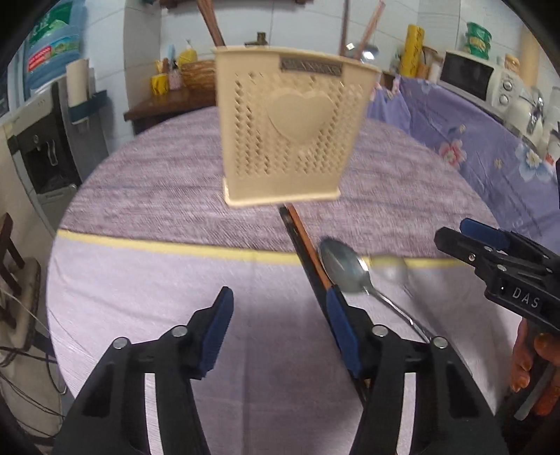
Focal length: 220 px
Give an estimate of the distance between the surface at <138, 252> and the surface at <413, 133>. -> 110.4 cm
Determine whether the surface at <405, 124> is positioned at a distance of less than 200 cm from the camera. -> yep
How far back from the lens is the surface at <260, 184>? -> 20.9 cm
